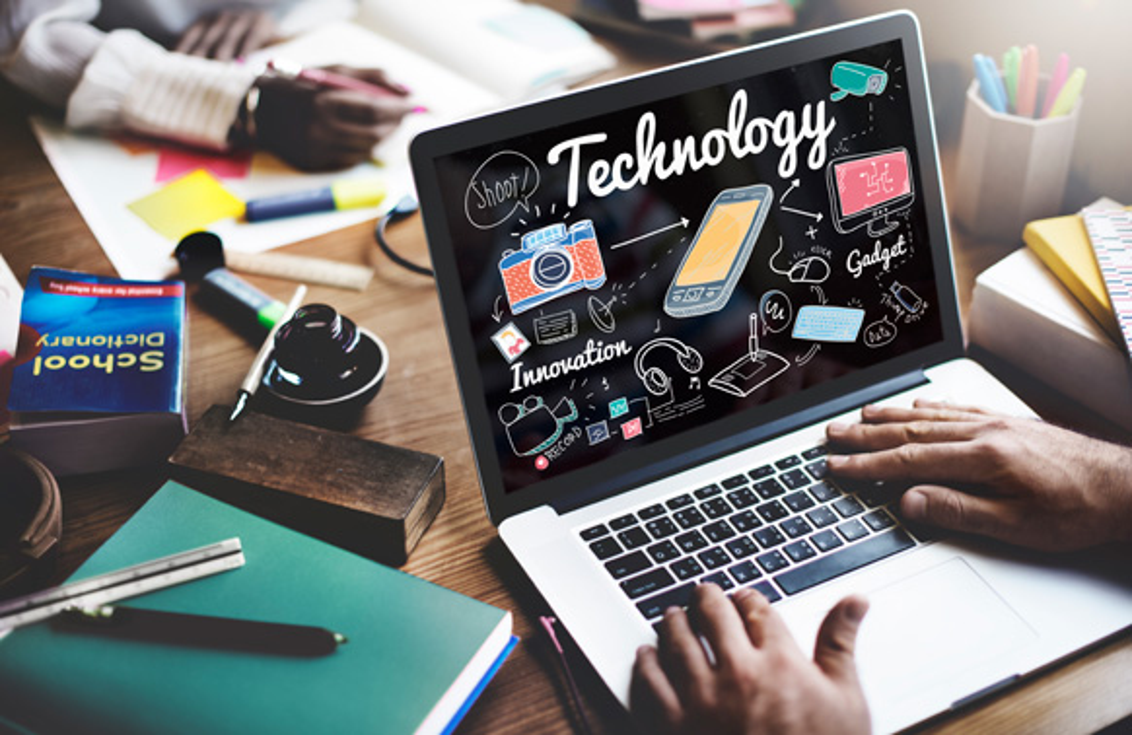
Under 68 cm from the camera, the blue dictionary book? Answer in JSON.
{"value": false}
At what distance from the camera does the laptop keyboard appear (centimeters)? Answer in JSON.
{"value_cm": 83.1}
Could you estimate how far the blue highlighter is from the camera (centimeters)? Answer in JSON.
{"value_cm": 118.6}
